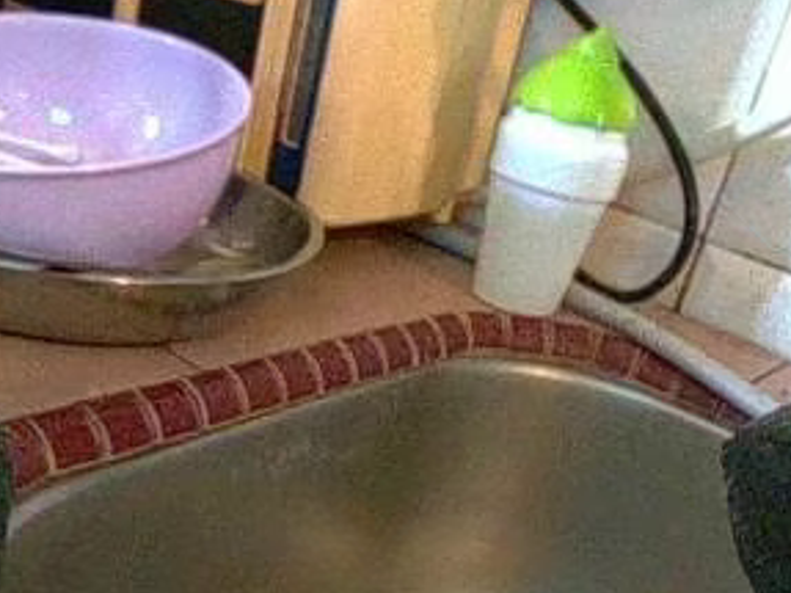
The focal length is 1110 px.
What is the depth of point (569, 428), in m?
0.46
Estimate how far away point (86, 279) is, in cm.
32.6
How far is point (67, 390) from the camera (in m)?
0.33
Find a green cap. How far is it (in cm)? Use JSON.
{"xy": [582, 89], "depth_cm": 43.4}
